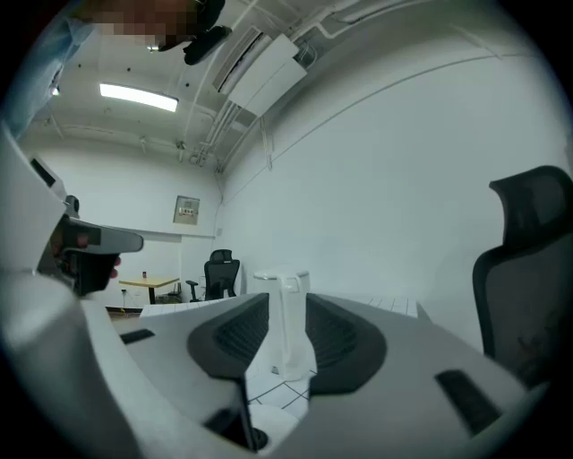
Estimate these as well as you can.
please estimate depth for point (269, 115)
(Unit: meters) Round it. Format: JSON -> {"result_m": 1.65}
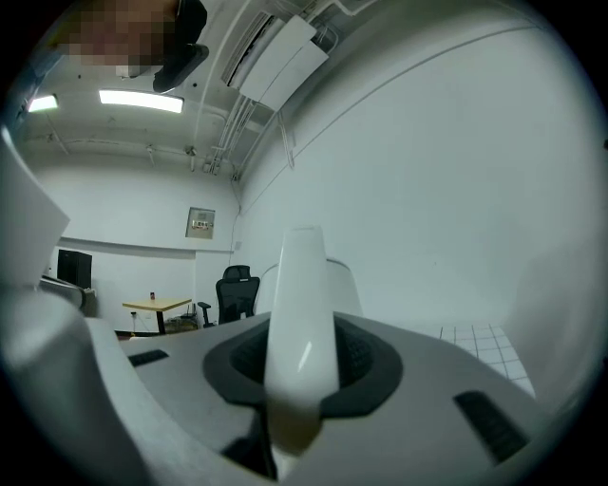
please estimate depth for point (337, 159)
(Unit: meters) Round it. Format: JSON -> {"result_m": 0.84}
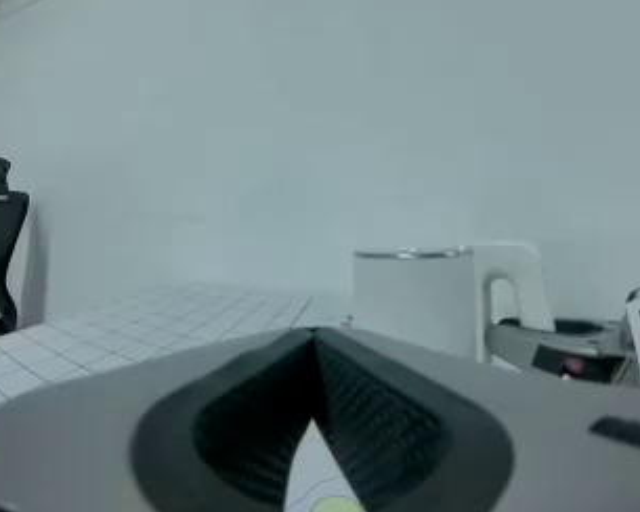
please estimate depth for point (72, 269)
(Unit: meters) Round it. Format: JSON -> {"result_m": 1.10}
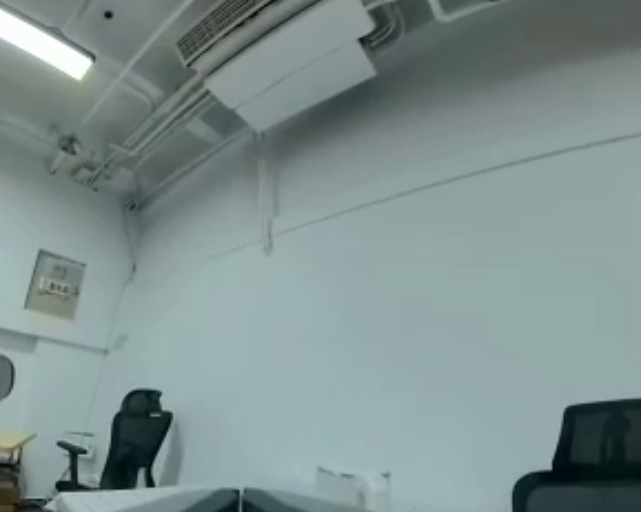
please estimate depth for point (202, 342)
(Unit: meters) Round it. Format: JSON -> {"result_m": 1.91}
